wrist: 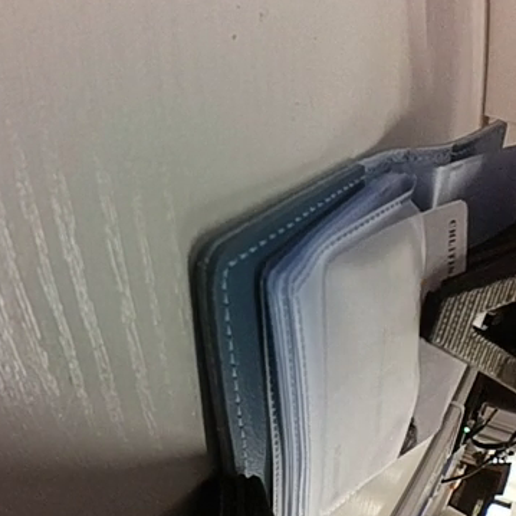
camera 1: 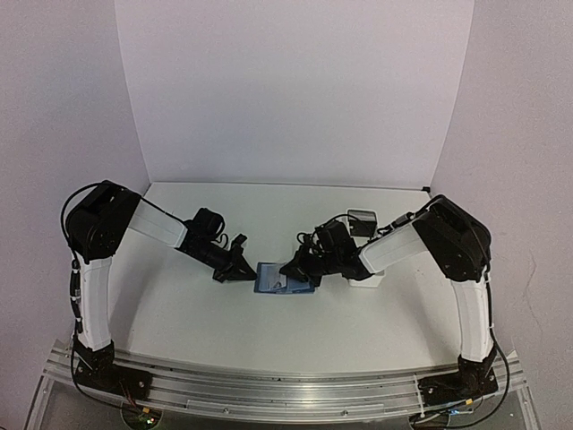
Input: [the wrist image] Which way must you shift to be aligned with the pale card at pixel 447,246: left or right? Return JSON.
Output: {"result": "right"}
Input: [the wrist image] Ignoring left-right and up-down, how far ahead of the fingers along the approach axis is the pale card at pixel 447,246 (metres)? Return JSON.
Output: {"result_m": 0.052}
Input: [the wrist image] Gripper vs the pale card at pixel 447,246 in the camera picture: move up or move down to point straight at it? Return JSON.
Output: {"result": "up"}
